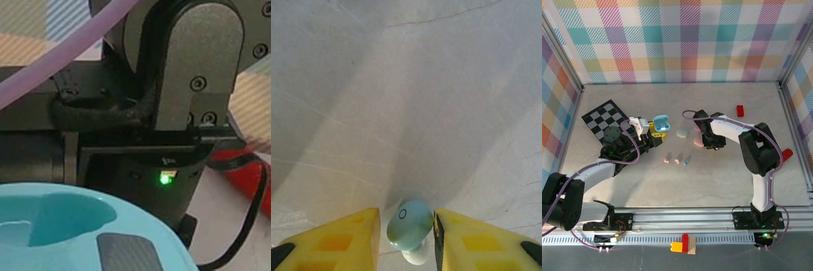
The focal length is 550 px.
The z-distance from the camera to the spot at pixel (x=136, y=149) is 25 cm.
Out of the spot at pixel (x=107, y=184) and the spot at pixel (x=121, y=230), closest to the camera is the spot at pixel (x=121, y=230).
Along the camera's viewing axis, the spot at pixel (x=184, y=17) is 21 cm out.
